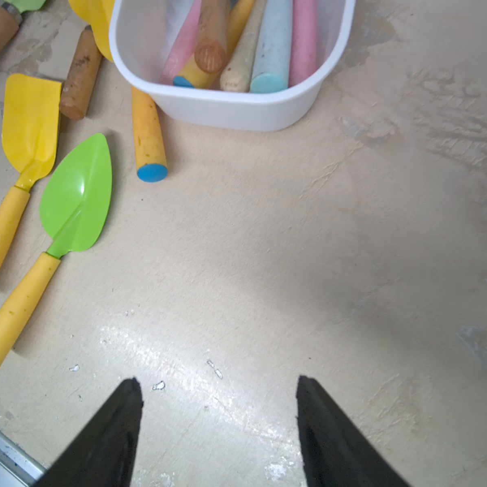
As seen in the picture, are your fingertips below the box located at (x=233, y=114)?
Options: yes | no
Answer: yes
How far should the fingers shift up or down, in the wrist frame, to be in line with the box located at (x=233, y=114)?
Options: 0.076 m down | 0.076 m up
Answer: 0.076 m up
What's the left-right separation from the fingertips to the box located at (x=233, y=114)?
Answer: 0.010 m right
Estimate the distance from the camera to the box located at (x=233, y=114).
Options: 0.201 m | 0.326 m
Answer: 0.201 m
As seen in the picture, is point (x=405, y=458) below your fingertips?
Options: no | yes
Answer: yes
